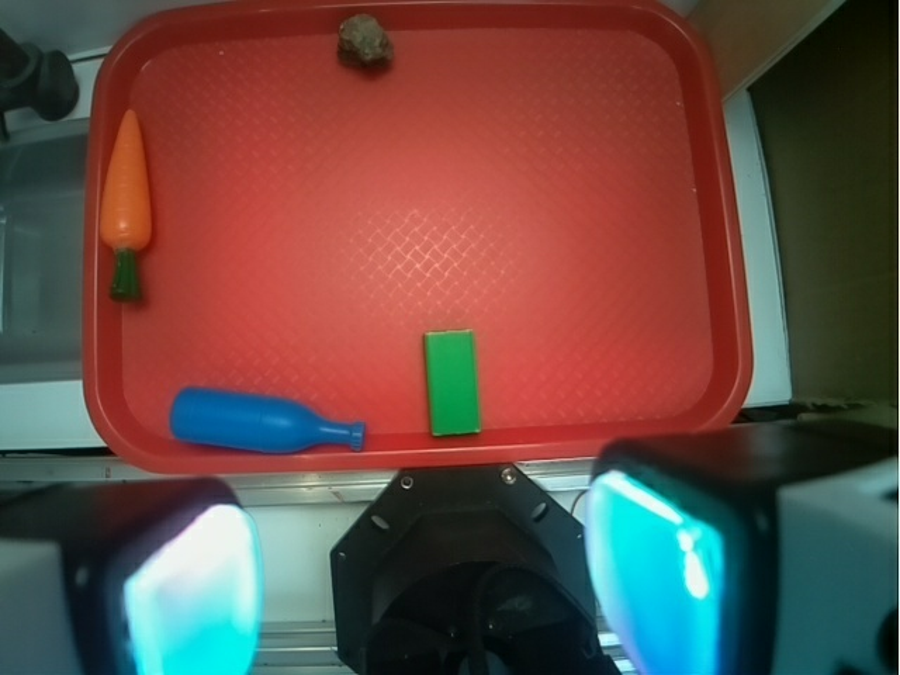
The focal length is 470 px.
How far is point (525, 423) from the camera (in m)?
0.30
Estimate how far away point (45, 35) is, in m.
0.29
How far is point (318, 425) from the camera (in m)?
0.28
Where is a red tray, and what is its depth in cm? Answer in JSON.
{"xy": [717, 211], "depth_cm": 29.8}
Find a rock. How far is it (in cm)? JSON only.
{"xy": [363, 40], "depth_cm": 28.0}
